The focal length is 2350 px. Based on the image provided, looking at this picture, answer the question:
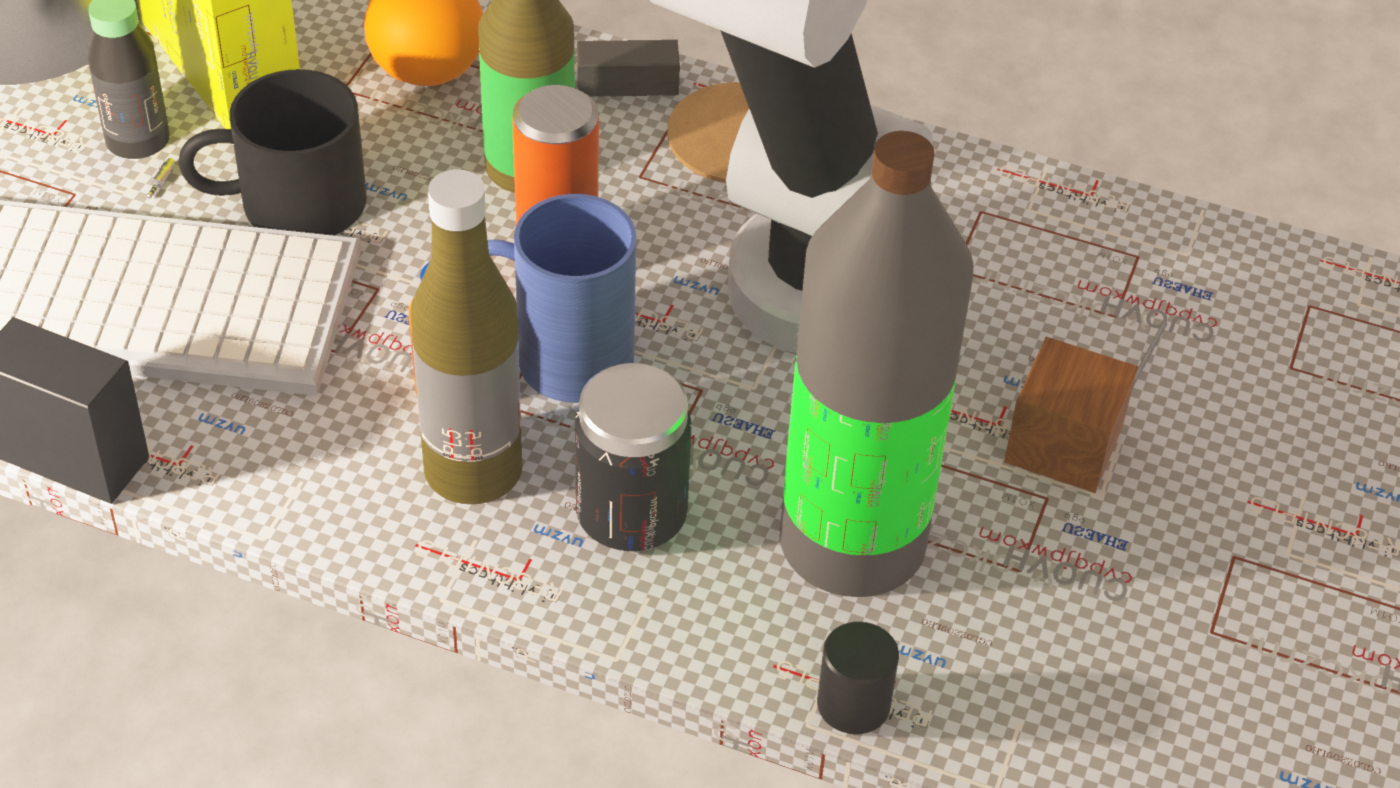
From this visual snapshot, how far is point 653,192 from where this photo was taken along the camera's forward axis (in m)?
1.594

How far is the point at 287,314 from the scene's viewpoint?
4.871 feet

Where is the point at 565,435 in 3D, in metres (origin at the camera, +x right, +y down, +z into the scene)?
(-0.083, 0.026, 1.448)

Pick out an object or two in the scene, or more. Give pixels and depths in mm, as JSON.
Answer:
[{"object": "bottle", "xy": [126, 81], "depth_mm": 1549}]

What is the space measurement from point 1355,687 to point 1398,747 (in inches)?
1.71

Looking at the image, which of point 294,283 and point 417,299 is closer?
point 417,299

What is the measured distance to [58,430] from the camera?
53.75 inches

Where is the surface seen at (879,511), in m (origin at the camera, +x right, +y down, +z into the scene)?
(0.100, 0.066, 1.314)

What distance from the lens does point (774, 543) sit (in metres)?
1.397

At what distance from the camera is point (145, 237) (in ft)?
5.006

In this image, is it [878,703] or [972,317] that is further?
[972,317]

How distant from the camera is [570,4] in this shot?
2.916m

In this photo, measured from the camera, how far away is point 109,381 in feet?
4.422

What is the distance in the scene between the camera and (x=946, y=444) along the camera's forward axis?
1453 millimetres

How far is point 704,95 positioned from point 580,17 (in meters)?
1.279

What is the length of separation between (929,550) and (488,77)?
425 millimetres

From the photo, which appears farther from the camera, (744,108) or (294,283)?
(744,108)

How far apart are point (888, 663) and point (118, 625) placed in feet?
3.921
